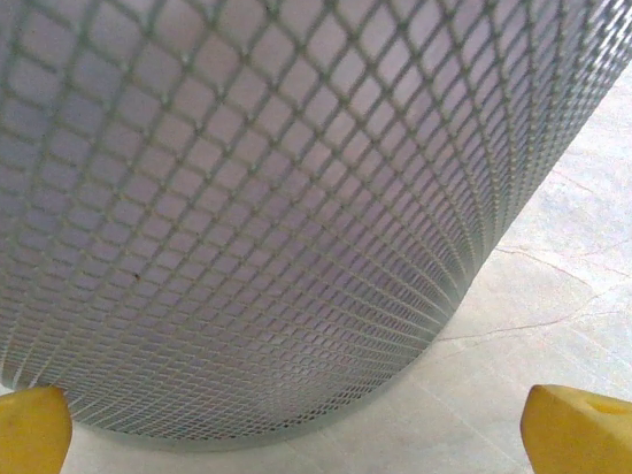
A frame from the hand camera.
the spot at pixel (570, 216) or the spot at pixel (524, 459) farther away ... spot at pixel (570, 216)
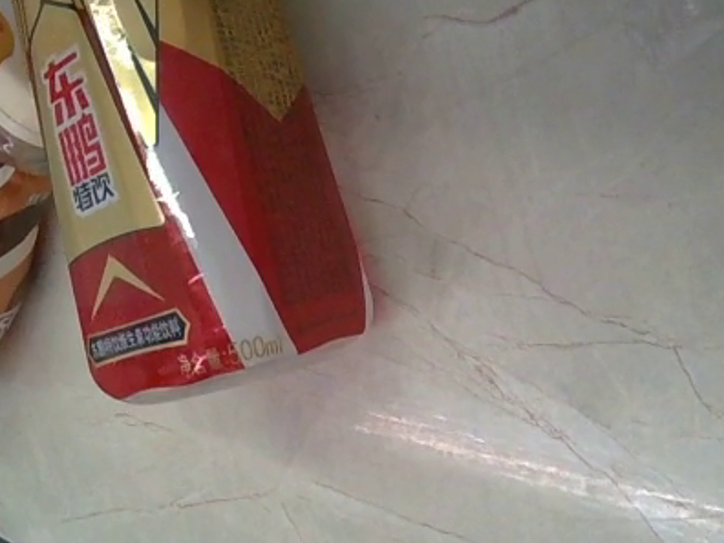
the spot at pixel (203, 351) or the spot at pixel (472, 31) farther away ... spot at pixel (472, 31)
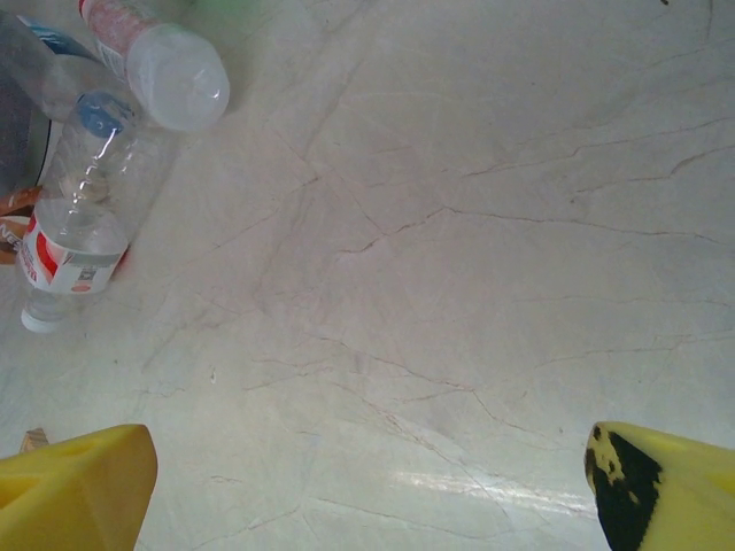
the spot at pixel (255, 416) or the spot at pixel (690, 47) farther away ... spot at pixel (255, 416)
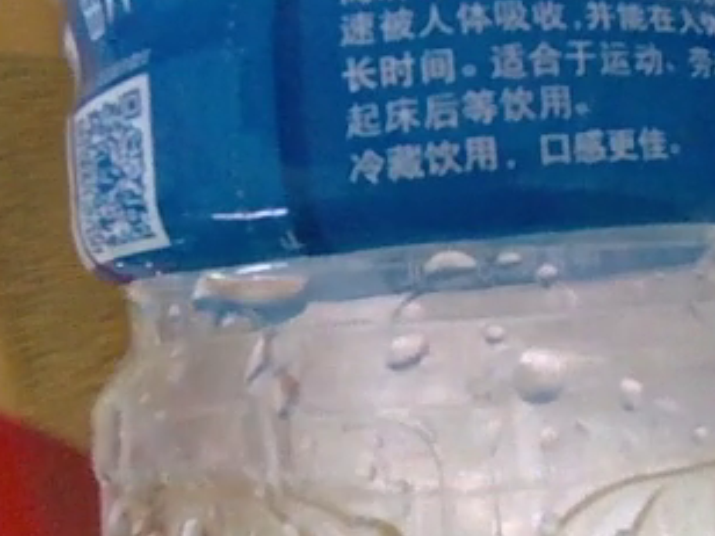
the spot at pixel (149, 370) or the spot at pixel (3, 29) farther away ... spot at pixel (3, 29)
